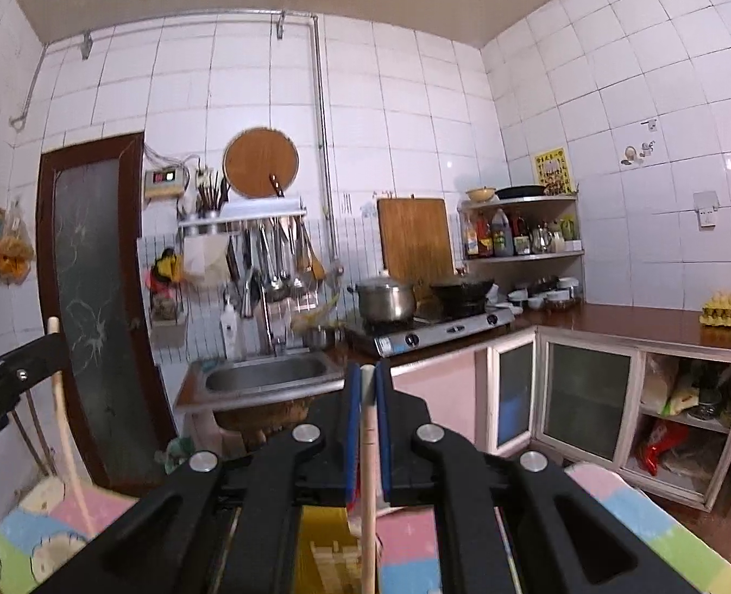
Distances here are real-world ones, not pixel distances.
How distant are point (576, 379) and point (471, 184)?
133.7cm

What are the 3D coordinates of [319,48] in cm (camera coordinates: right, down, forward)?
(-26.3, -140.6, 150.7)

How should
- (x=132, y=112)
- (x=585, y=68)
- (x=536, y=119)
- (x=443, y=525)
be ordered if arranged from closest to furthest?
(x=443, y=525), (x=132, y=112), (x=585, y=68), (x=536, y=119)

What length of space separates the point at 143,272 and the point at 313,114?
3.819 ft

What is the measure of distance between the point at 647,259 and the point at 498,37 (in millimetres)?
1895

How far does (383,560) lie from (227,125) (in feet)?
5.695

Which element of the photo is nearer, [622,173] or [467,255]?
[622,173]

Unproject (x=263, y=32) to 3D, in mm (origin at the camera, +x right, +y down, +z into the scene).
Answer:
(-588, -1496, 1395)

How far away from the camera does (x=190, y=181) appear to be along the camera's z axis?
1329mm

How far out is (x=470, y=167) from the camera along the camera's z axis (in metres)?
1.971

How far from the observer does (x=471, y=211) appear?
6.287 feet

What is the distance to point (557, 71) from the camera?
58.45 inches

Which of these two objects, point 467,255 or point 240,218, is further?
point 467,255

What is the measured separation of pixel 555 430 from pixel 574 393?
0.250 meters

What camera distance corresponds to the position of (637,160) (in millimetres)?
1208

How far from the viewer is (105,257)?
122.7 cm

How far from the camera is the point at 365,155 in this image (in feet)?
5.522

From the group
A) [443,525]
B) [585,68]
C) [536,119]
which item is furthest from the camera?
[536,119]

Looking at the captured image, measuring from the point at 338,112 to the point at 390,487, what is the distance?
6.115ft

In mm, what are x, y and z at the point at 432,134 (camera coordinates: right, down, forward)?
(413, -989, 1852)

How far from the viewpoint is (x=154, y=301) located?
3.843 ft

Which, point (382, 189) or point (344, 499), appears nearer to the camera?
point (344, 499)

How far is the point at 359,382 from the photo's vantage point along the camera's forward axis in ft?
0.361
